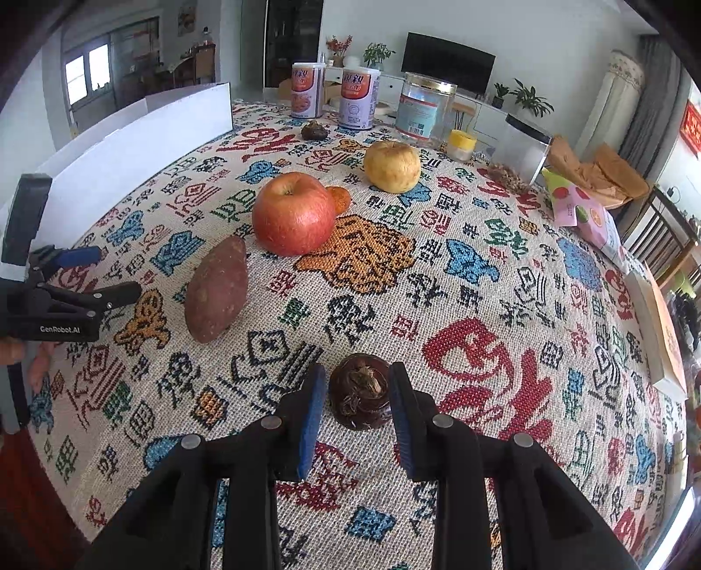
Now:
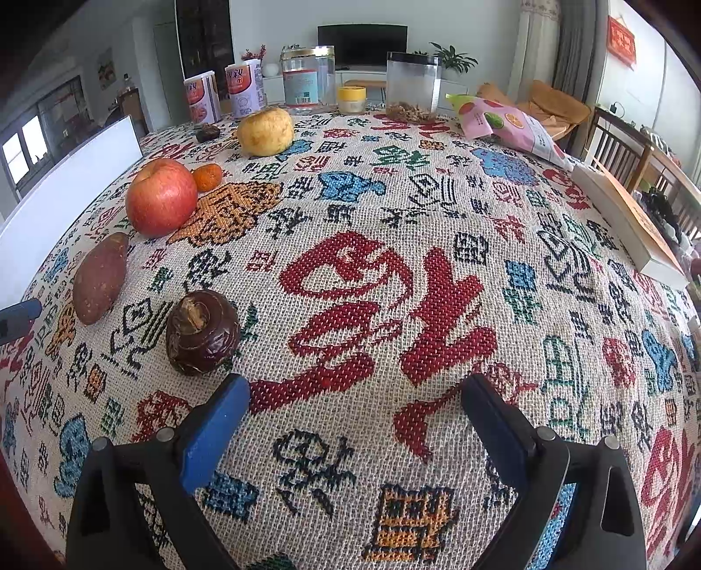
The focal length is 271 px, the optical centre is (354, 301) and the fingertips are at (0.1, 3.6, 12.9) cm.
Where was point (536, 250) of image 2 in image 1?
[590, 363]
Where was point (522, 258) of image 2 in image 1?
[580, 368]
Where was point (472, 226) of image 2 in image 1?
[557, 338]
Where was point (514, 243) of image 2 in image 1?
[579, 356]
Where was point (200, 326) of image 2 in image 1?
[379, 393]
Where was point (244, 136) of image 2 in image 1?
[374, 165]
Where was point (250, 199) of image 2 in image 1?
[384, 247]
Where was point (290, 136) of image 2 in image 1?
[416, 181]
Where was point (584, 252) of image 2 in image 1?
[619, 366]
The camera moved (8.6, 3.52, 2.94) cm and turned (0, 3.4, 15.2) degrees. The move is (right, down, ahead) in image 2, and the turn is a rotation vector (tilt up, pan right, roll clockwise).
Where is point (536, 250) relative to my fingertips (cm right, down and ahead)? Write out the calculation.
In image 1: (590, 363)
Lens distortion: too large to triangulate
Depth by eye ≈ 15.3 cm
Right of the camera ≈ 12.5 cm
Down from the camera ≈ -3.6 cm
Offset = (right, down, depth) - fingertips = (12.5, -3.6, 15.3) - (0.1, 3.6, 12.9) = (12.4, -7.2, 2.4) cm
Between the fingers? no
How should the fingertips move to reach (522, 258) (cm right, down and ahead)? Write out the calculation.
In image 1: (580, 368)
Lens distortion: too large to triangulate
Depth by eye ≈ 15.5 cm
Right of the camera ≈ 11.2 cm
Down from the camera ≈ -2.9 cm
Offset = (right, down, depth) - fingertips = (11.2, -2.9, 15.5) - (0.1, 3.6, 12.9) = (11.1, -6.5, 2.6) cm
Between the fingers? no
